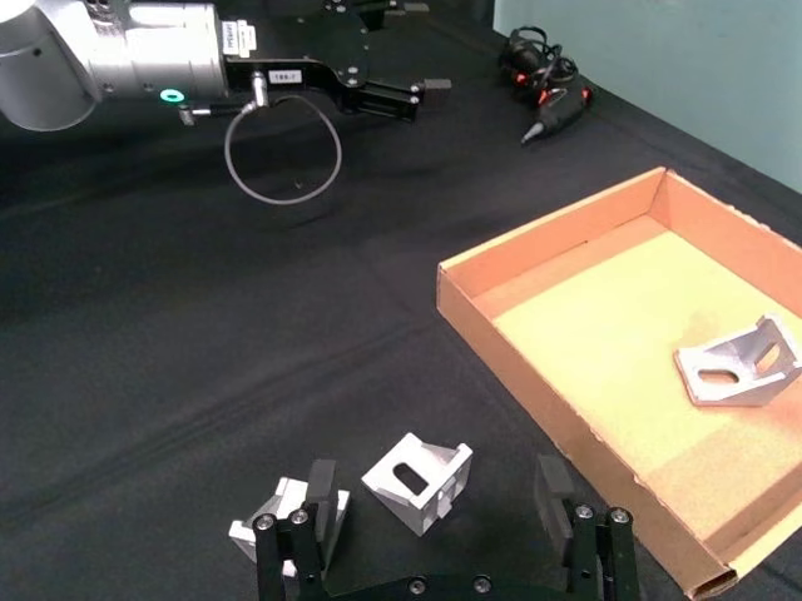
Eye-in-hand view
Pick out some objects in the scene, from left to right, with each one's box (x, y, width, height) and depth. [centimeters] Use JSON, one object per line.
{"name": "silver metal bracket", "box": [229, 477, 122, 108], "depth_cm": 23.4}
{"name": "silver metal bracket", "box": [362, 433, 110, 103], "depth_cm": 20.9}
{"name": "brown cardboard box", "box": [437, 168, 365, 430], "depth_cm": 32.0}
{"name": "silver metal bracket", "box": [675, 314, 127, 93], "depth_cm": 27.7}

